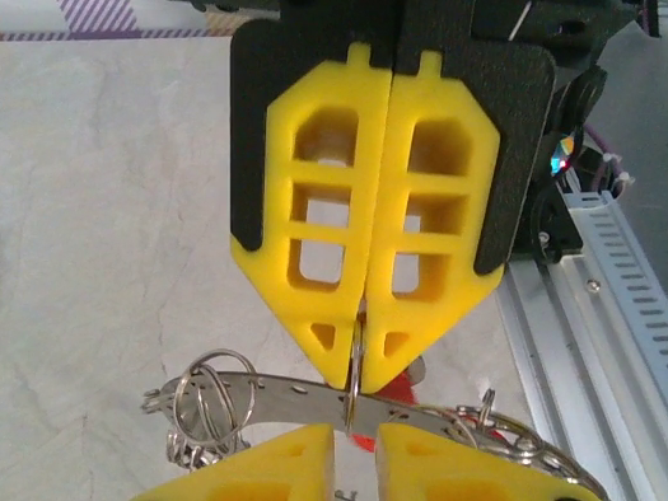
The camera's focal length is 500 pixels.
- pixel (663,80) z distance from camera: 0.541 m.
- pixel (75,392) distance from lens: 0.324 m.
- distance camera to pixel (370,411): 0.103 m.
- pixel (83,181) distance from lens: 0.452 m.
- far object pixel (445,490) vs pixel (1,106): Pixel (1,106).
